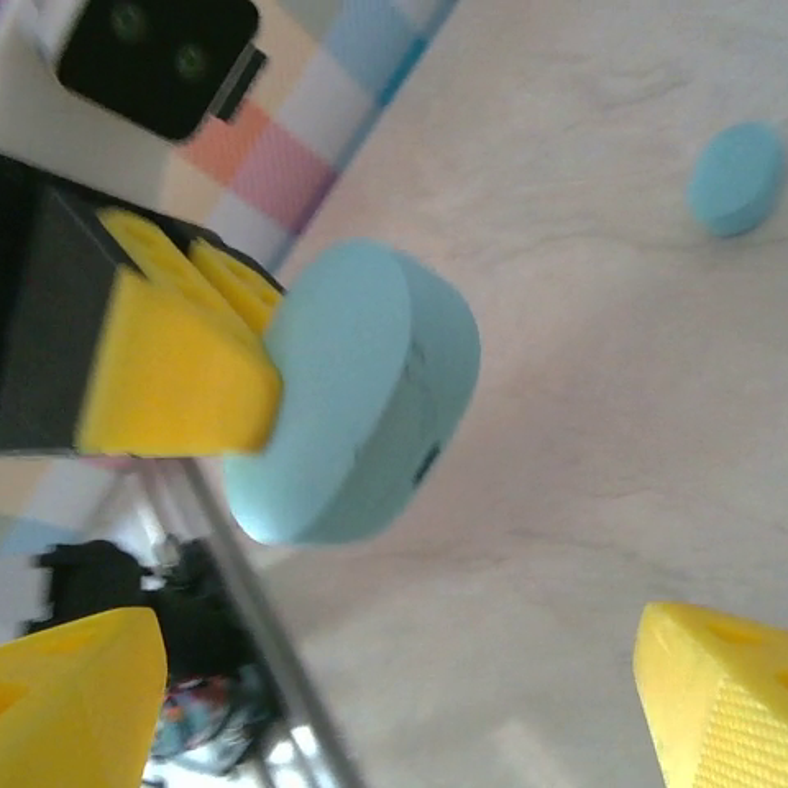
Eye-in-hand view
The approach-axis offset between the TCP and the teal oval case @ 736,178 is 28.6 cm.
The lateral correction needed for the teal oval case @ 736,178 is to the right.
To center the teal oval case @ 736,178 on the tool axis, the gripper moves 18.1 cm right and 2.7 cm up.
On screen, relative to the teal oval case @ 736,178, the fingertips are lower.
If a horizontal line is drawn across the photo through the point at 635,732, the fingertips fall above it.
